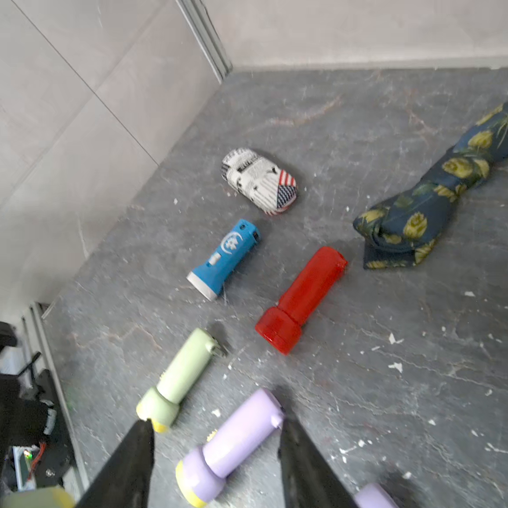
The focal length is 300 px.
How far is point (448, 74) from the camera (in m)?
0.372
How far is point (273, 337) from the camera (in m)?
0.306
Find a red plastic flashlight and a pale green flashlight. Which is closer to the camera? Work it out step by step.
Red plastic flashlight: pixel (277, 326), depth ≈ 30.9 cm
Pale green flashlight: pixel (157, 407), depth ≈ 34.5 cm
Depths: 30.9 < 34.5
Closer: red plastic flashlight
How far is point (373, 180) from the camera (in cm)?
36.4
